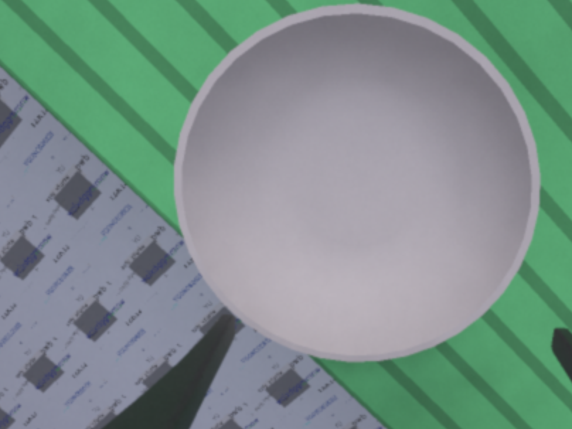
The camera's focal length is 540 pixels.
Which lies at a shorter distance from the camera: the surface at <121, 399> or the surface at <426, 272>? the surface at <426, 272>
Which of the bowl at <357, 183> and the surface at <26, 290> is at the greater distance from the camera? the surface at <26, 290>
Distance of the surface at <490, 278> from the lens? approx. 8.1 in
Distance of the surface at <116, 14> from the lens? approx. 9.2 in
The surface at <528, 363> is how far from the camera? approx. 9.6 in
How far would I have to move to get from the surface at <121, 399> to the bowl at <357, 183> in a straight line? approx. 49.3 in
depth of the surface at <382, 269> approx. 9.3 in
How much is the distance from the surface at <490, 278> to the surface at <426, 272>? approx. 1.2 in
